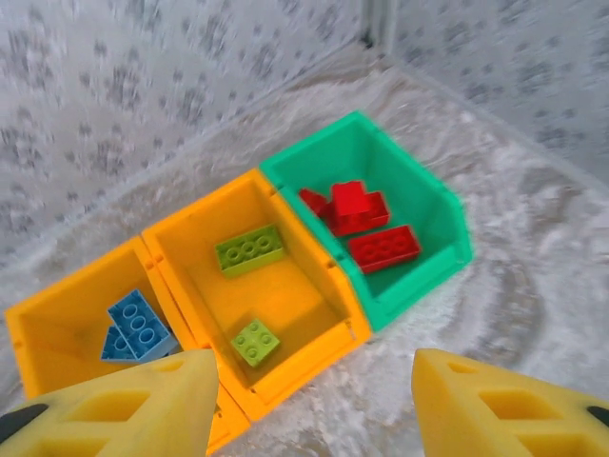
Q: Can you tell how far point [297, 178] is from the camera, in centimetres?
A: 38.5 cm
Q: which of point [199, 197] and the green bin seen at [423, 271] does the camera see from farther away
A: point [199, 197]
